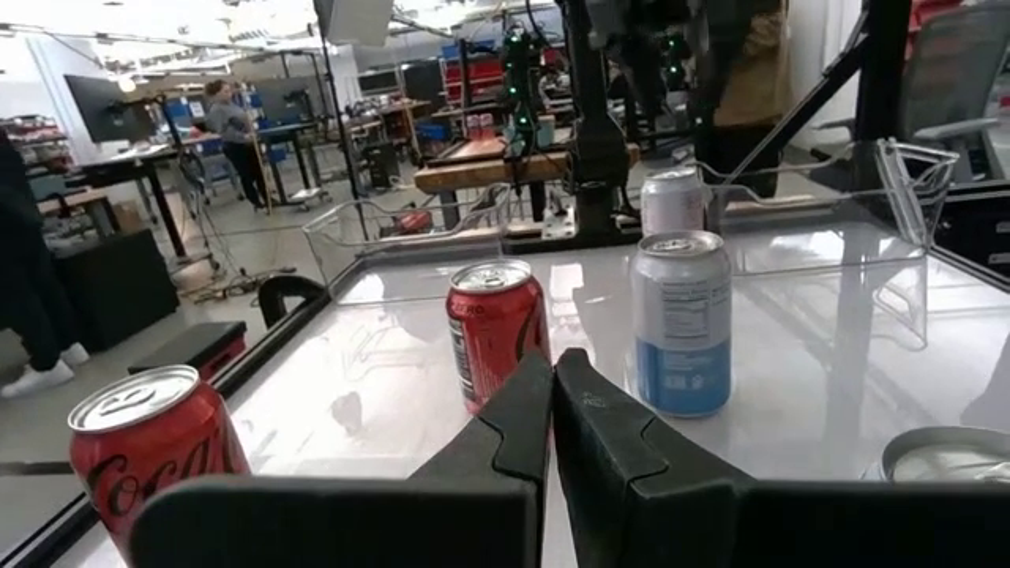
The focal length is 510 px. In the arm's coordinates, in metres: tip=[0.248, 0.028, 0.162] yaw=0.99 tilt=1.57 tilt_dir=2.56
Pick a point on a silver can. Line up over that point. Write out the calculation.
Silver can: at (944, 452)
Spot straight below the gripper: below the image
Offset right in the image ≈ 0.225 m
Offset up in the image ≈ 0.156 m
Image right, in the arm's axes = (cos(yaw), sin(yaw)) = (cos(0.99), sin(0.99)) = (0.549, 0.836)
Image up, in the arm's axes = (-sin(yaw), cos(yaw)) = (-0.836, 0.549)
Move = offset right × image right + offset up × image up = 0.225 × (0.549, 0.836) + 0.156 × (-0.836, 0.549) = (-0.007, 0.274) m
Target = tip + move = (0.248, 0.028) + (-0.007, 0.274) = (0.241, 0.302) m
Length of the move = √((-0.007)² + 0.274²) = 0.274 m
Lined up to begin with (within 0.02 m)? 0.274 ≥ 0.02, so no
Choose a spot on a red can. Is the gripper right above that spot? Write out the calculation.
Red can: at (496, 294)
Spot straight below the gripper: below the image
Offset right in the image ≈ -0.028 m
Offset up in the image ≈ 0.201 m
Image right, in the arm's axes = (cos(yaw), sin(yaw)) = (cos(0.99), sin(0.99)) = (0.549, 0.836)
Image up, in the arm's axes = (-sin(yaw), cos(yaw)) = (-0.836, 0.549)
Move = offset right × image right + offset up × image up = -0.028 × (0.549, 0.836) + 0.201 × (-0.836, 0.549) = (-0.183, 0.087) m
Target = tip + move = (0.248, 0.028) + (-0.183, 0.087) = (0.065, 0.115) m
Length of the move = √((-0.183)² + 0.087²) = 0.203 m
Lined up (within 0.02 m)? 0.203 ≥ 0.02, so no
